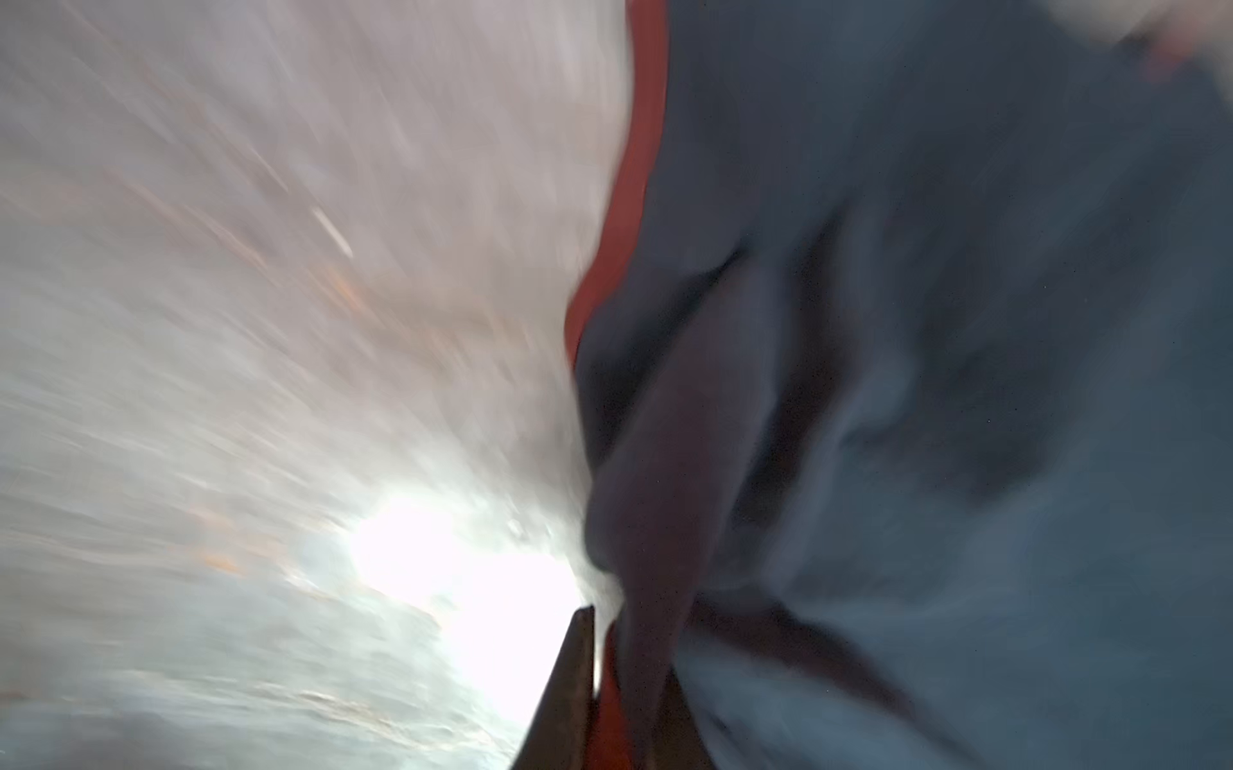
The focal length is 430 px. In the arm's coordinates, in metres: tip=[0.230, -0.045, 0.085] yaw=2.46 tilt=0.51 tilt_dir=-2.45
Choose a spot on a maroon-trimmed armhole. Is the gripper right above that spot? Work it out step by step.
Maroon-trimmed armhole: at (644, 43)
Going straight down, the gripper lands at: (587, 526)
Offset right in the picture ≈ 0.022 m
Offset up in the picture ≈ 0.182 m
Picture right, in the arm's axes = (cos(yaw), sin(yaw)) = (cos(2.46), sin(2.46)) = (-0.777, 0.630)
Picture up, in the arm's axes = (-sin(yaw), cos(yaw)) = (-0.630, -0.777)
Move = offset right · picture right + offset up · picture up = 0.022 · (-0.777, 0.630) + 0.182 · (-0.630, -0.777) = (-0.132, -0.128) m
New position = tip + move = (0.230, -0.045) + (-0.132, -0.128) = (0.098, -0.173) m
Length of the move = √((-0.132)² + (-0.128)²) = 0.184 m
Lined up (within 0.02 m)? 0.184 ≥ 0.02, so no
